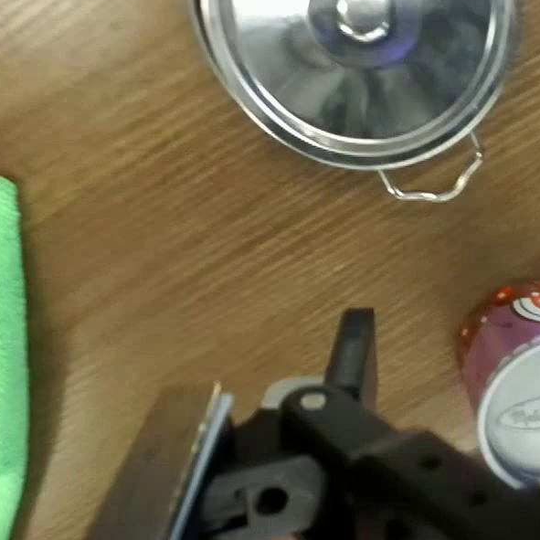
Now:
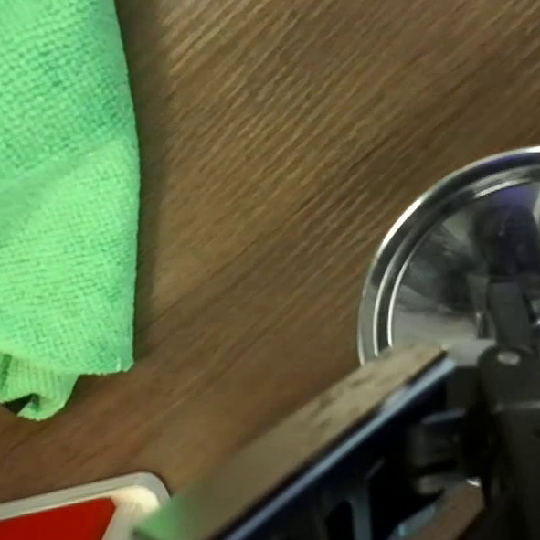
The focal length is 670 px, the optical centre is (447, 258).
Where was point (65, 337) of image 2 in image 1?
out of view
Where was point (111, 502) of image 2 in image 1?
out of view
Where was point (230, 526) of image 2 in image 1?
on the gripper
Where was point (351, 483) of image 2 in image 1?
on the gripper
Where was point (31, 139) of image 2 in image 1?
out of view
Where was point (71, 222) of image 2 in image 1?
out of view
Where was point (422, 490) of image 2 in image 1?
on the gripper
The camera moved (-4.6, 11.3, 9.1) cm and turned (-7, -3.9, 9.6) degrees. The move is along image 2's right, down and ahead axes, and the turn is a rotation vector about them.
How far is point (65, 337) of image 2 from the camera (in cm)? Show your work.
In image 1: out of view, so can't triangulate
Depth by eye ≈ 20.8 cm
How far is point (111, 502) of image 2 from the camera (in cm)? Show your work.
In image 1: out of view, so can't triangulate
Depth by eye ≈ 25.3 cm
